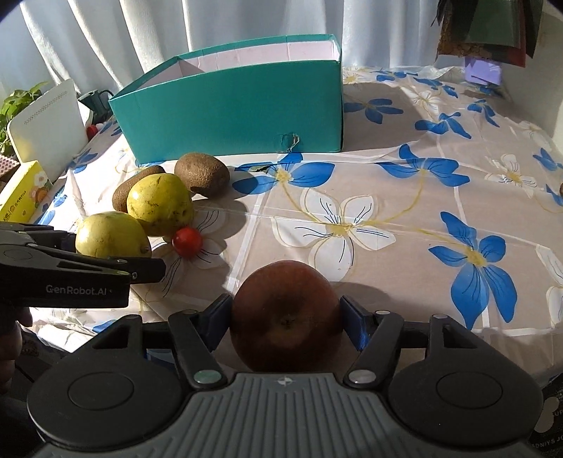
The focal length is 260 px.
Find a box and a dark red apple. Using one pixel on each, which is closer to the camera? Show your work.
Box: pixel (263, 94), depth ≈ 23.7 cm
Dark red apple: pixel (286, 320), depth ≈ 10.9 cm
Comparison: 10.9 < 23.7
Answer: dark red apple
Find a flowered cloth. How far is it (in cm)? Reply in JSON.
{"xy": [436, 210], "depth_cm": 21.6}
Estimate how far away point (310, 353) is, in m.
0.105
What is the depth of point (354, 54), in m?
0.477
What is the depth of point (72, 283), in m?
0.102
